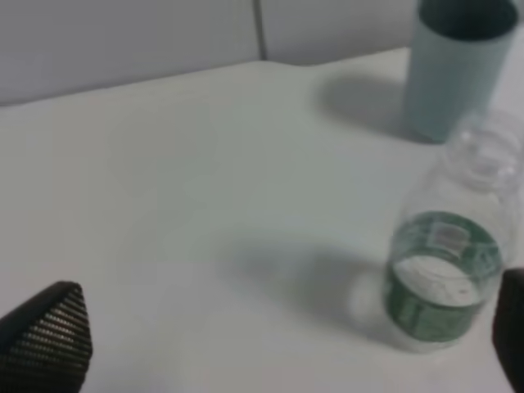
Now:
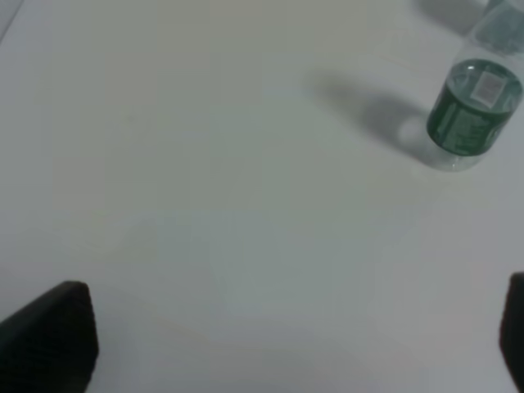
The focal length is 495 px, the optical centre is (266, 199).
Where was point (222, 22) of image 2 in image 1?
[1, 185]
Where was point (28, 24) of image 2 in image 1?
out of view
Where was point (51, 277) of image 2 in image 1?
out of view
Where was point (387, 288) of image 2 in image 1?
out of view
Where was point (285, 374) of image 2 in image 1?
out of view
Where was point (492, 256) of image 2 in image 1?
out of view
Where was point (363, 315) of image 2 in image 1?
out of view
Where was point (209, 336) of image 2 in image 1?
out of view
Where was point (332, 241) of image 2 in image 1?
out of view
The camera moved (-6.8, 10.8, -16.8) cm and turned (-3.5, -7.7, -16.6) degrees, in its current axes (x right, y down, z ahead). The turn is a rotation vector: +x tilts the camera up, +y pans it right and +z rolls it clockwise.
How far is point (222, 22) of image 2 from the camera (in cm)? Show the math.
Match in image 1: (1, 185)
Lens distortion: small
Corrected for the turn = (1, 185) rotated by (3.5, 7.7, 16.6) degrees = (97, 94)
Parallax in x = 97 - 222 = -125 px
Pixels from centre = 97 - 266 = -169 px
Depth = (focal length * move right - pixels from centre * move ahead) / parallax = (495 * (-6.8) - (-169) * (-16.8)) / (-125) = (-3366 - 2839.2) / (-125) = -6205.2 / (-125) = 49.6 cm
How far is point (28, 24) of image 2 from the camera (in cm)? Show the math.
Match in image 1: out of view, so can't triangulate
Estimated depth: about 47.6 cm
